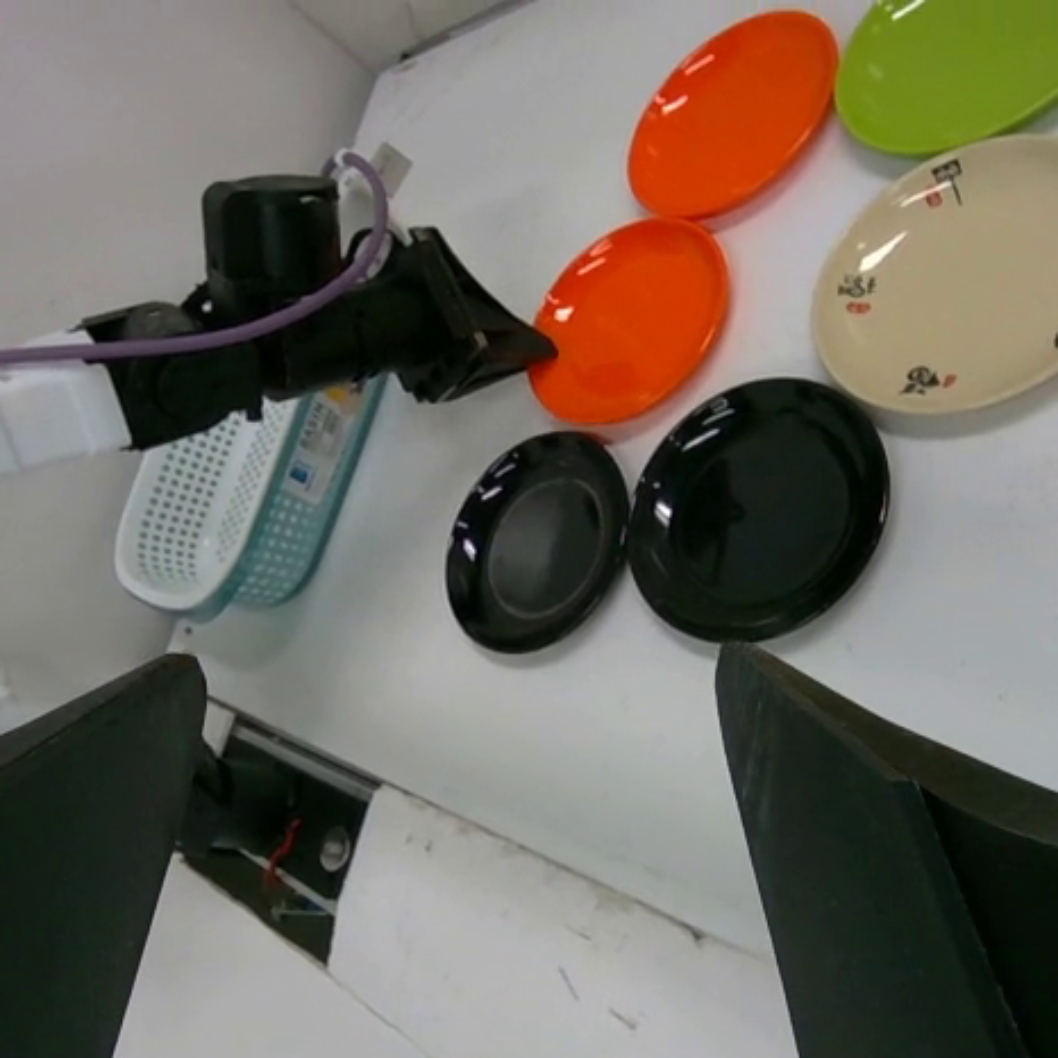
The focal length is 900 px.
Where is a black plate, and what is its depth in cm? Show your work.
Location: (761, 505)
Edges: (658, 613), (862, 409)
Apparent span = √((862 - 658)² + (613 - 409)²) = 288 px
True span ≈ 14.7 cm
Depth = focal length · true span / apparent span = 900 · 14.7 / 288 = 45.9 cm
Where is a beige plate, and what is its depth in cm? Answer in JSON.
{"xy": [997, 259], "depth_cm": 43.5}
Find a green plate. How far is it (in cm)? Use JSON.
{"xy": [936, 73], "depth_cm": 48.7}
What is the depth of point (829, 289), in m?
0.485
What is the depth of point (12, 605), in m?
0.820
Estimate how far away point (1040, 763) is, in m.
0.358
